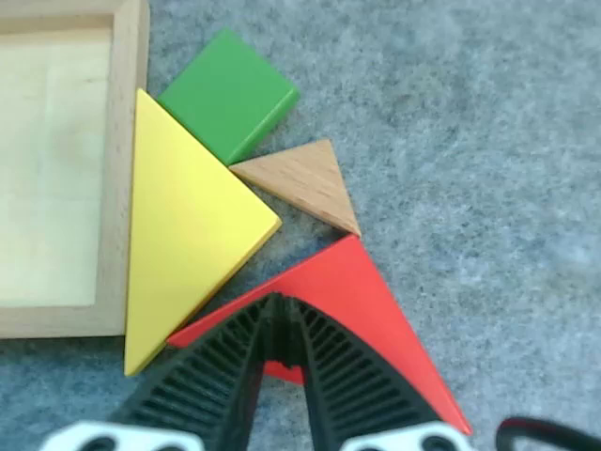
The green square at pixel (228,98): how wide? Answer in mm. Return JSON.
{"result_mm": 36}
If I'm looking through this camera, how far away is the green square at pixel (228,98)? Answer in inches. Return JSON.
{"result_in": 5.6}
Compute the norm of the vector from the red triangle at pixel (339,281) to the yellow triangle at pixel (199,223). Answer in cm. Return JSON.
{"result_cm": 4.8}
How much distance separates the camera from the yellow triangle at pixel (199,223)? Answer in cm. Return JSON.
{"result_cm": 13.5}
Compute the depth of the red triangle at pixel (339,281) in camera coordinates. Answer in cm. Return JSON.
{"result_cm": 12.9}
